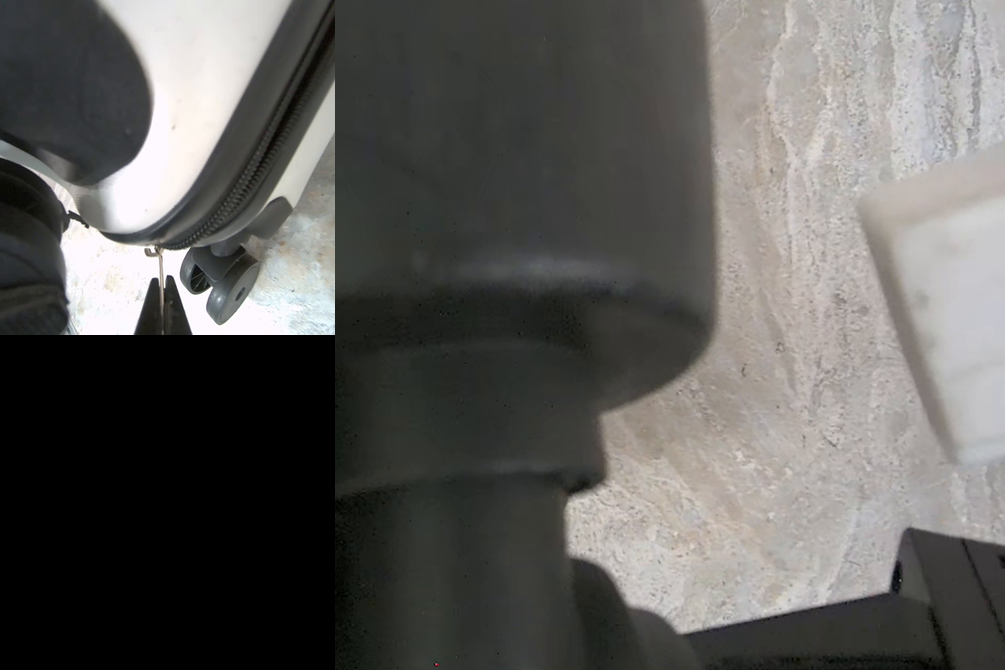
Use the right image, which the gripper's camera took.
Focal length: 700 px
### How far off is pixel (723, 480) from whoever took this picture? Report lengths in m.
About 0.324 m.

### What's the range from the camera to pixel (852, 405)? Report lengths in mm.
About 365 mm.

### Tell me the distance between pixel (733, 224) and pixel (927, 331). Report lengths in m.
About 0.274 m.

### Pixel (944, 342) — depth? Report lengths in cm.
About 8.8 cm.

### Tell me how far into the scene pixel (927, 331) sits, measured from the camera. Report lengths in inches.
About 3.4 in.

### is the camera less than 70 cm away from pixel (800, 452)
Yes.

